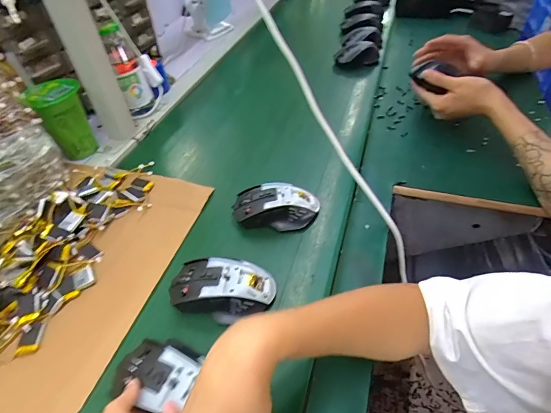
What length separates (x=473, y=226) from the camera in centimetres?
52.9

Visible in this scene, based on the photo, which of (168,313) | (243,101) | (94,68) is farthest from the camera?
(243,101)

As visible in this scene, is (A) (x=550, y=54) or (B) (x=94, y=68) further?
(A) (x=550, y=54)

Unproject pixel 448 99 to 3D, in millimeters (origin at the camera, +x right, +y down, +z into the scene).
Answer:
(275, -171, 555)

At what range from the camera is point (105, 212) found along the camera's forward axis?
0.489 m

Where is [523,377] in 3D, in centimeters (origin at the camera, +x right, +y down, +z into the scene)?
(20.6, 14.2, 29.0)

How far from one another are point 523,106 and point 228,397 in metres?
1.238

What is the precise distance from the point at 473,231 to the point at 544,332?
1.003 feet

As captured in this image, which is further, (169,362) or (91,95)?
(91,95)

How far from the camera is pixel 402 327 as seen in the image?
12.37 inches

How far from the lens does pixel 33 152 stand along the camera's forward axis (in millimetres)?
487

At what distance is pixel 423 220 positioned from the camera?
1.798 ft

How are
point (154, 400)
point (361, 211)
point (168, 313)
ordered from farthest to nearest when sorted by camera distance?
point (361, 211), point (168, 313), point (154, 400)

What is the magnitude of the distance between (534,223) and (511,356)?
29.5 cm

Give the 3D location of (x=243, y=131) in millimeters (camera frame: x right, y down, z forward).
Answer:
(-114, -264, 1231)

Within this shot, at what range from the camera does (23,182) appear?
1.614ft

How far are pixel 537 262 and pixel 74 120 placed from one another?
829mm

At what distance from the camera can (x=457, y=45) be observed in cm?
63.5

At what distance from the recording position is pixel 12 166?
0.461 metres

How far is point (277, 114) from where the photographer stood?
112.0cm

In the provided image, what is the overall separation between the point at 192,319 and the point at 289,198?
19.6 centimetres

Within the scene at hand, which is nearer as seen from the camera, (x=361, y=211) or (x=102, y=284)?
(x=102, y=284)

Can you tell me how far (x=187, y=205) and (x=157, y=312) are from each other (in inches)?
6.71
